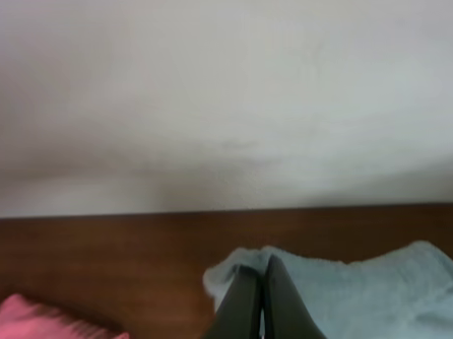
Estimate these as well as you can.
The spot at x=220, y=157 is 0.147 m above the work surface.
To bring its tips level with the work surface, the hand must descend 0.359 m.
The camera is 0.457 m above the work surface.
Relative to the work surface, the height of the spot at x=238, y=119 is 0.213 m.
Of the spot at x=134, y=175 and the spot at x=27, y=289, the spot at x=27, y=289 is lower.
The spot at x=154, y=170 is 0.124 m above the work surface.
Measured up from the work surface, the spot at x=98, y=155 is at 0.161 m.
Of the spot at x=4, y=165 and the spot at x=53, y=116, the spot at x=4, y=165 is lower.
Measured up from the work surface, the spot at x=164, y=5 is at 0.332 m.
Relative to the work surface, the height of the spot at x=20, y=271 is 0.000 m.
